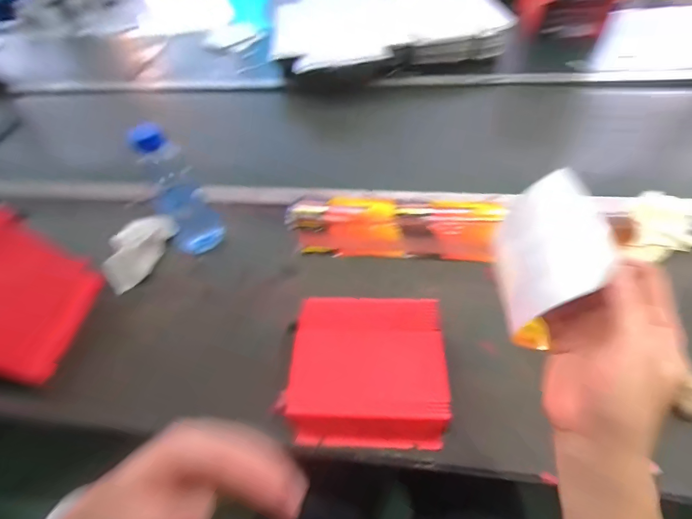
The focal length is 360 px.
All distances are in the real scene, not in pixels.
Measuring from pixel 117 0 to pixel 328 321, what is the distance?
1864 mm

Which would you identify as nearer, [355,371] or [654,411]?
[654,411]

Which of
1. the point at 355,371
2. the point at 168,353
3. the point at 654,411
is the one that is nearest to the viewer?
the point at 654,411

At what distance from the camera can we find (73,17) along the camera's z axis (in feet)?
4.37

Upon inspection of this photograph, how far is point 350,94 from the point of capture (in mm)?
949

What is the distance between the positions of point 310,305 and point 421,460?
0.21 m

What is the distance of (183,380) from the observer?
1.902 ft

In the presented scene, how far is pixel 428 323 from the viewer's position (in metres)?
0.42

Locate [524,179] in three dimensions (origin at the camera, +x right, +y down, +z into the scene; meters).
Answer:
(0.496, -0.223, 0.998)

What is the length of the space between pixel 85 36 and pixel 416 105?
1398 millimetres

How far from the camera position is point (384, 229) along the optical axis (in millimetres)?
570

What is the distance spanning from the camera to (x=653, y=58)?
0.85m

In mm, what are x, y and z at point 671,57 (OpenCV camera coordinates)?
(759, -471, 836)

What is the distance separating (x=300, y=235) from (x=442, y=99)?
2.058 ft

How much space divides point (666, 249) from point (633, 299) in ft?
1.38

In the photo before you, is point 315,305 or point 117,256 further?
point 117,256

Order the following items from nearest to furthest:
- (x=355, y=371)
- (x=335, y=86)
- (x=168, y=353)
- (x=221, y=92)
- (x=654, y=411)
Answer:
(x=654, y=411), (x=355, y=371), (x=168, y=353), (x=221, y=92), (x=335, y=86)

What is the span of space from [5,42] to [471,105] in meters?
1.34

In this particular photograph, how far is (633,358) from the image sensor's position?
8.39 inches

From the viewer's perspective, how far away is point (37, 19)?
47.48 inches

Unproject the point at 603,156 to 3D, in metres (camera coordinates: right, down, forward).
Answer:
(0.705, -0.281, 0.982)

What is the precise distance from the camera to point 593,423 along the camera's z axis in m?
0.22

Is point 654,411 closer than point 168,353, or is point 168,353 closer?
point 654,411
